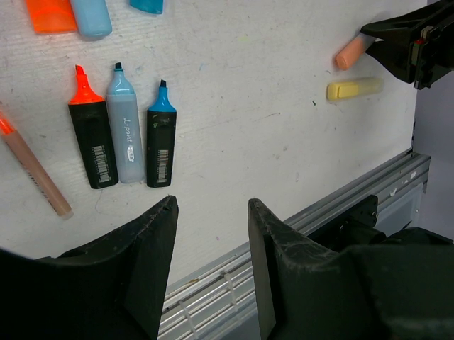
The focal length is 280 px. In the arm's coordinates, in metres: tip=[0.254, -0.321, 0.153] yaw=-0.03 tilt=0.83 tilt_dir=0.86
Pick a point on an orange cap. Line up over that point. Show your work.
Orange cap: at (52, 17)
Where the gripper would land: (137, 159)
Error right in the picture ~ -0.051 m
Error up in the picture ~ 0.109 m
Picture right, in the arm's axes = (cos(yaw), sin(yaw)) = (cos(-0.03), sin(-0.03)) = (1.000, -0.030)
Picture up, in the arm's axes = (-sin(yaw), cos(yaw)) = (0.030, 1.000)
Move = error right * picture right + error up * picture up = -0.051 * (1.000, -0.030) + 0.109 * (0.030, 1.000) = (-0.048, 0.111) m
Target = tip + move = (0.254, -0.321) + (-0.048, 0.111) = (0.206, -0.210) m
Distance to move = sqrt((-0.048)**2 + 0.111**2) = 0.121 m
Lined up to begin with (within 0.02 m)? 0.121 >= 0.02, so no
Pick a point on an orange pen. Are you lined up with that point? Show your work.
Orange pen: at (13, 138)
Where the gripper would land: (137, 159)
Error right in the picture ~ -0.088 m
Error up in the picture ~ 0.025 m
Picture right, in the arm's axes = (cos(yaw), sin(yaw)) = (cos(-0.03), sin(-0.03)) = (1.000, -0.030)
Picture up, in the arm's axes = (-sin(yaw), cos(yaw)) = (0.030, 1.000)
Move = error right * picture right + error up * picture up = -0.088 * (1.000, -0.030) + 0.025 * (0.030, 1.000) = (-0.087, 0.028) m
Target = tip + move = (0.254, -0.321) + (-0.087, 0.028) = (0.167, -0.293) m
Distance to move = sqrt((-0.087)**2 + 0.028**2) = 0.091 m
Lined up (within 0.02 m)? 0.091 >= 0.02, so no
